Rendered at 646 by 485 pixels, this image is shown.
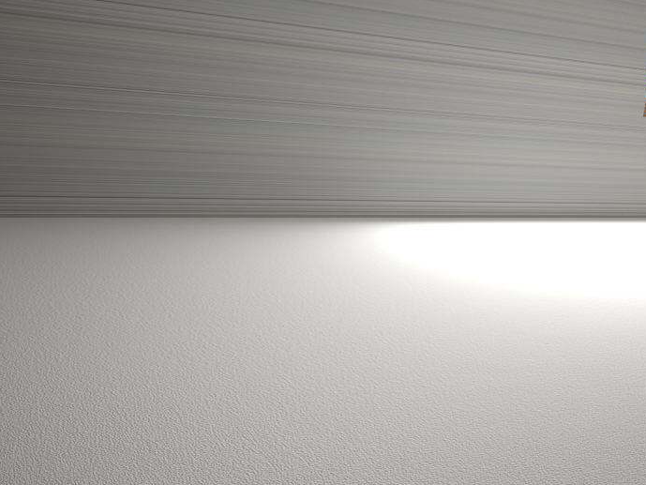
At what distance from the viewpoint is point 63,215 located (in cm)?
369

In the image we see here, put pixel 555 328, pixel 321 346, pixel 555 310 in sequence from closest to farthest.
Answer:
pixel 321 346 → pixel 555 328 → pixel 555 310

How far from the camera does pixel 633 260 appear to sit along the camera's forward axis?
13.4 ft

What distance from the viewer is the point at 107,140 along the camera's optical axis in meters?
3.70

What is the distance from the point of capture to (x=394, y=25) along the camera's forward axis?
428cm

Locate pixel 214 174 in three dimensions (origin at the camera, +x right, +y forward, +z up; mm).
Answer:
(-526, 3991, 332)

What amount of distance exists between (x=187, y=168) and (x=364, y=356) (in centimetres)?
187

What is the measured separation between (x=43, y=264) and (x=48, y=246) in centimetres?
27

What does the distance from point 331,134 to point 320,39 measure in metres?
0.49

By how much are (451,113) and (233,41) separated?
4.46 feet

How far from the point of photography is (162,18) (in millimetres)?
3691

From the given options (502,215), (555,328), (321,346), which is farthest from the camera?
(502,215)

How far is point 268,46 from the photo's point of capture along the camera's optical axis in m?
3.97

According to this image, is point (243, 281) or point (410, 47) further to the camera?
point (410, 47)

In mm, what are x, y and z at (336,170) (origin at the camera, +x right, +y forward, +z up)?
(68, 4315, 378)

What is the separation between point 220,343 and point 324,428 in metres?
0.56

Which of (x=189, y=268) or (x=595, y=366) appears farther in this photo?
(x=189, y=268)

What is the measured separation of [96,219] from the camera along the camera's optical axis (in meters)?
3.74

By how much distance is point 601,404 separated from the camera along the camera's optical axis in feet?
7.12

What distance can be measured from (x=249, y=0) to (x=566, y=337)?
2.17 meters

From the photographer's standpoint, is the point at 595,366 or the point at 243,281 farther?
the point at 243,281

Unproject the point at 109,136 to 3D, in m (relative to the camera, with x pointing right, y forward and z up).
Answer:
(-0.96, 3.70, 0.48)

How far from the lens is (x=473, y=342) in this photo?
2560 millimetres
